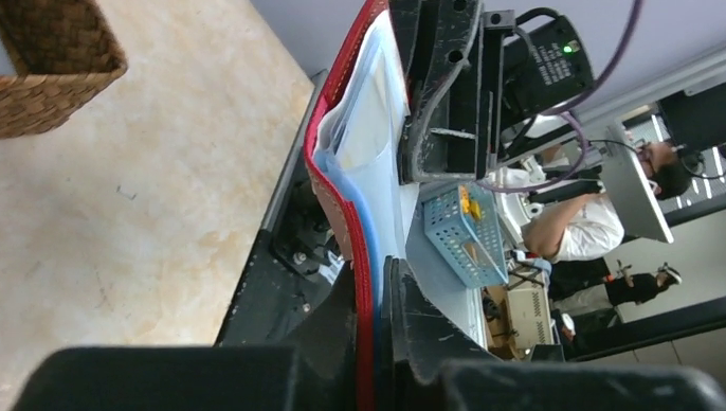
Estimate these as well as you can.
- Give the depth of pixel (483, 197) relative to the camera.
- 1098 millimeters.
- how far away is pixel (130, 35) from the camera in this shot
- 423 millimeters.
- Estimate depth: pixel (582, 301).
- 4187 millimeters.
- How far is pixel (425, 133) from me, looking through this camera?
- 208 millimeters.
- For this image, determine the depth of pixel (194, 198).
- 413 millimeters.
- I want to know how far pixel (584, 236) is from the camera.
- 1505 millimeters.
